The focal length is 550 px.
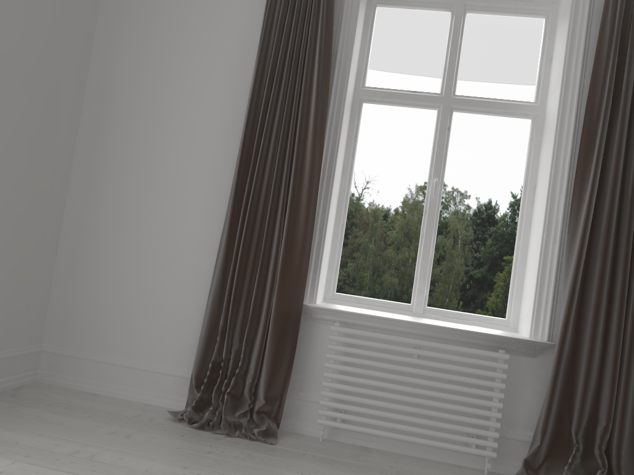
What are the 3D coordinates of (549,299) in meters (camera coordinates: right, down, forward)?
(1.17, 0.31, 2.77)

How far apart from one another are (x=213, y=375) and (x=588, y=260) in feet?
6.50

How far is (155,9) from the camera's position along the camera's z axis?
126 inches

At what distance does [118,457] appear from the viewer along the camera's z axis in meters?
2.23

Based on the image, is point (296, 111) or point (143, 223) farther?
point (143, 223)

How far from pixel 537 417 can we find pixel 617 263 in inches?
33.4

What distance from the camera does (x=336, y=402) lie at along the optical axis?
288cm

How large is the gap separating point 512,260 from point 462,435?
1.02m

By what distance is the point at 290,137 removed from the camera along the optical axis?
2.88m

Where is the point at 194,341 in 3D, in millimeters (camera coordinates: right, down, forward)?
(-674, 571, 3026)

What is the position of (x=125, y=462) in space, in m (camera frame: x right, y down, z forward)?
(-0.76, 0.90, 2.18)

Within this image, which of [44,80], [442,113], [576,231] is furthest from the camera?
[442,113]

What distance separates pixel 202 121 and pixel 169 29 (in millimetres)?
591

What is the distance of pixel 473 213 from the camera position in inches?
126

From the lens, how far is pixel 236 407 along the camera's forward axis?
2.80 meters

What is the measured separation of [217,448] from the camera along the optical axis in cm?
249

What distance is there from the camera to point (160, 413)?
288 centimetres

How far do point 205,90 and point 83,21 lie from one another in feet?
2.63

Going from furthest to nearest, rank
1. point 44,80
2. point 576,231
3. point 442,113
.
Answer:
point 442,113 → point 44,80 → point 576,231

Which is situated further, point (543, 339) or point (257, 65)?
point (257, 65)

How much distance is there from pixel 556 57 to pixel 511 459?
7.08 feet

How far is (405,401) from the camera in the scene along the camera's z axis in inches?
107

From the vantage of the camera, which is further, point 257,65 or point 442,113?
point 442,113
